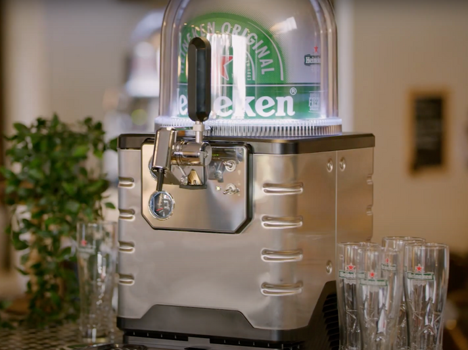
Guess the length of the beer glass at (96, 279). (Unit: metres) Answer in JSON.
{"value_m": 0.20}
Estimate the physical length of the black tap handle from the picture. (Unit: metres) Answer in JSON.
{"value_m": 0.12}
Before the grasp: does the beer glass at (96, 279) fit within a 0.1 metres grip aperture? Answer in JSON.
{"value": true}
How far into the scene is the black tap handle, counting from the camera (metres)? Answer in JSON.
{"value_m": 1.70}
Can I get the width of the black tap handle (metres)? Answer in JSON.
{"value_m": 0.03}
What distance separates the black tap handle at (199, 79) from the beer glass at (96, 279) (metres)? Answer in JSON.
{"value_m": 0.46}
